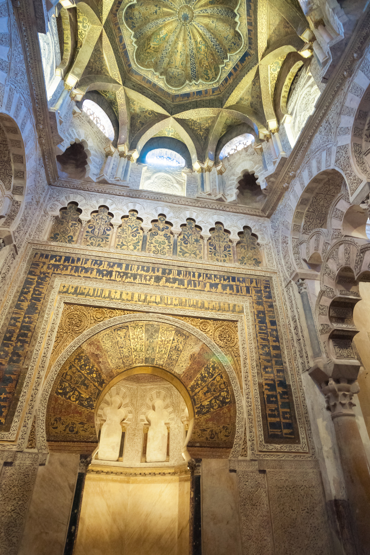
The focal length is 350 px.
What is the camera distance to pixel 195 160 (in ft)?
28.7

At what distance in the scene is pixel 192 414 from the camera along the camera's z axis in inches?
216

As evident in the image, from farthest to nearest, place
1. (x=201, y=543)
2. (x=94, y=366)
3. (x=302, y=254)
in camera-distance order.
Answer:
(x=302, y=254) → (x=94, y=366) → (x=201, y=543)

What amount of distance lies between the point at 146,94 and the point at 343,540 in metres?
9.53

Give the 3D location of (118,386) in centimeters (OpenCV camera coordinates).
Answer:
(-161, 263, 876)

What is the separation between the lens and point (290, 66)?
7.27 m

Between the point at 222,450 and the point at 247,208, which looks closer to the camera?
the point at 222,450

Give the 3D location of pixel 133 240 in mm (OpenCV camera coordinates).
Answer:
(-1027, -755, 7030)

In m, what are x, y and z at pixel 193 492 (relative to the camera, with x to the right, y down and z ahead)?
(0.12, 2.97, 5.08)

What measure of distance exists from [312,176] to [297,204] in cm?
67

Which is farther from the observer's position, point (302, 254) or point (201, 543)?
point (302, 254)

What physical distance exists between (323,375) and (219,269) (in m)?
2.65

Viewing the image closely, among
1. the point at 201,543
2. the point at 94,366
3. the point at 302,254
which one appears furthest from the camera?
the point at 302,254

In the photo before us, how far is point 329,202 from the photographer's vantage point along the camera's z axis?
6678 millimetres

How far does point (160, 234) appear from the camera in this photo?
23.7ft

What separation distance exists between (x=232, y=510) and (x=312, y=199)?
5.30 meters

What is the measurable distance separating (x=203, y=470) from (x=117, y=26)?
353 inches

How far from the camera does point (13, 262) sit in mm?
6036

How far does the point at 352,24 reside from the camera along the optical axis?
4749 millimetres

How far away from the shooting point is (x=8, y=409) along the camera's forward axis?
16.3 feet

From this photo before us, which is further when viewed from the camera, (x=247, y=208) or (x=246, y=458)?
(x=247, y=208)

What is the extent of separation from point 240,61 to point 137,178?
378cm

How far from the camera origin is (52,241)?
21.7ft
